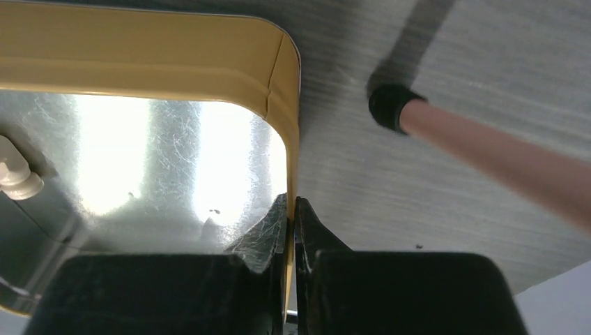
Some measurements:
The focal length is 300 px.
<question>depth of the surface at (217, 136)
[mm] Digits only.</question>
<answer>156</answer>
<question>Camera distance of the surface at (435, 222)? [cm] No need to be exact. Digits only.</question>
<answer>21</answer>
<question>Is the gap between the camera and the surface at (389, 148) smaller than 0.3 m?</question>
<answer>Yes</answer>
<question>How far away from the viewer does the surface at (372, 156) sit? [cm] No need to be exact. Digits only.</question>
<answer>17</answer>
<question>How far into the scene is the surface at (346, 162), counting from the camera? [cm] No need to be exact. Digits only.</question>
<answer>18</answer>
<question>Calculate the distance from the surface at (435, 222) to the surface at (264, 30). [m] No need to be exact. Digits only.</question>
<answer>0.17</answer>
